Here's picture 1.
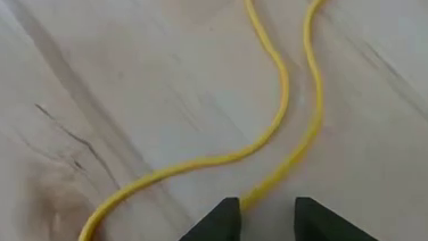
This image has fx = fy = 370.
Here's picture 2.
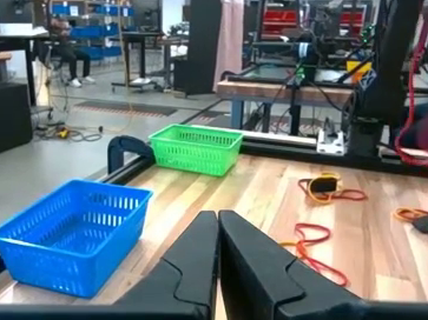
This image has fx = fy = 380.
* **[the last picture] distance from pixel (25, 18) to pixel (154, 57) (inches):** 91.8
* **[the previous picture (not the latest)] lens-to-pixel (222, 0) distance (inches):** 5.3
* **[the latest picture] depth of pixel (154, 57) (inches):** 223.5
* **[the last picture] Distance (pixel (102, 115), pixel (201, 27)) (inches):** 62.4
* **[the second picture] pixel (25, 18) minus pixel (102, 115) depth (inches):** -42.3
